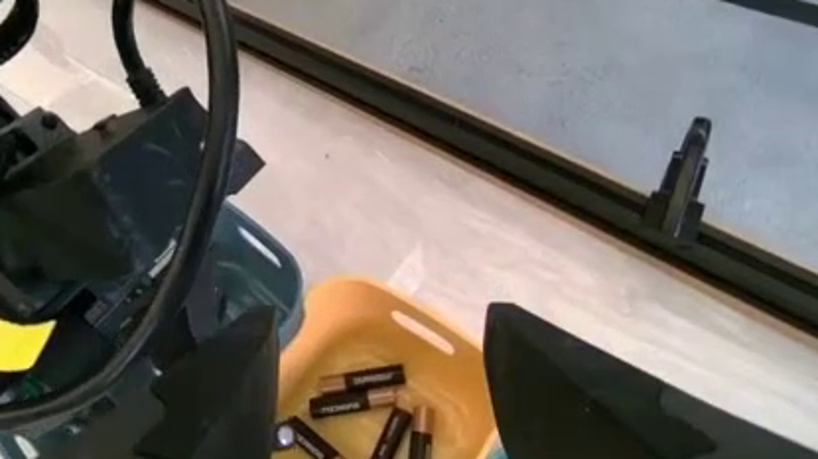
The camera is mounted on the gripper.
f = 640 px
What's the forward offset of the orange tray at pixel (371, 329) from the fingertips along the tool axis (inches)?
About 7.4 in along the axis.
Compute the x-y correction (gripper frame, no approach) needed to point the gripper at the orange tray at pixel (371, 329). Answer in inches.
Shift 0.5 in right and 4.0 in down.
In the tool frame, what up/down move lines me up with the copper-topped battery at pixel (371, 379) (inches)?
Move the gripper 4.9 in down.
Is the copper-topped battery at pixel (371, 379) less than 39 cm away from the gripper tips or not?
yep
